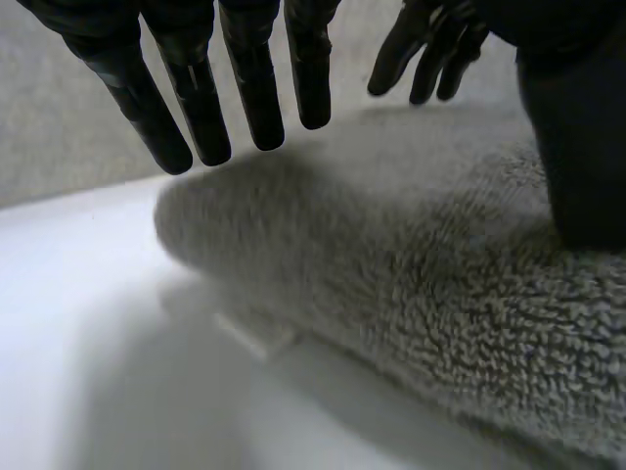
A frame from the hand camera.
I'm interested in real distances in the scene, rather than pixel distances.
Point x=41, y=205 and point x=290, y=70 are 44.4 centimeters apart.
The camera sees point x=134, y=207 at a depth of 44.3 centimeters.
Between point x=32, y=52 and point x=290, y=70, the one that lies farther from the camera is point x=290, y=70.
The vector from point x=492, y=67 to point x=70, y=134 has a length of 95.3 centimeters.
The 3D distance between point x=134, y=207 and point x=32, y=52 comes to 25.6 centimeters.
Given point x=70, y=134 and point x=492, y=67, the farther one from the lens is point x=492, y=67.
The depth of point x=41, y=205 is 50.4 centimeters.
